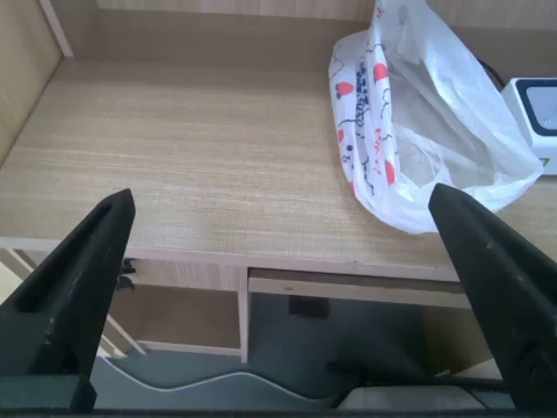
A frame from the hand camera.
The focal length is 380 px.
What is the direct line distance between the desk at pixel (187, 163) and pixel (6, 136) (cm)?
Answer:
About 24.2 cm apart.
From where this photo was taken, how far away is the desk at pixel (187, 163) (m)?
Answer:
Looks like 0.479 m.
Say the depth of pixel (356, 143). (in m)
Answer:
Approximately 0.459 m.
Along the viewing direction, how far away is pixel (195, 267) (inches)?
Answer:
Around 18.7 in.
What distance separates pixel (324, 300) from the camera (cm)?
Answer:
That's 115.3 cm.
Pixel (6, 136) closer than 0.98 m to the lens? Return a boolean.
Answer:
True
